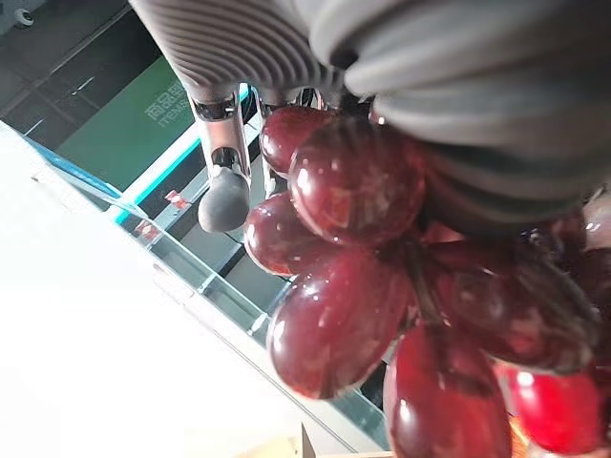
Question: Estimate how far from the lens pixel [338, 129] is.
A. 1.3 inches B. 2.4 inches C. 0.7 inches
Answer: B

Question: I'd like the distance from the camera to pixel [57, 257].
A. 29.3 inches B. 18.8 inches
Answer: A

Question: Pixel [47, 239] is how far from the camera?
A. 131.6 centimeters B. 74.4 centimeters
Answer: B

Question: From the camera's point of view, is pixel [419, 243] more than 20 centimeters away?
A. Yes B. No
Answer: B

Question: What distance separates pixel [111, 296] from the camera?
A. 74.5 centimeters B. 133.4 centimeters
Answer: A

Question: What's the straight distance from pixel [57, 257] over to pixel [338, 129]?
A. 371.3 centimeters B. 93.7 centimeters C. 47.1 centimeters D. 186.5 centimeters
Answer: B

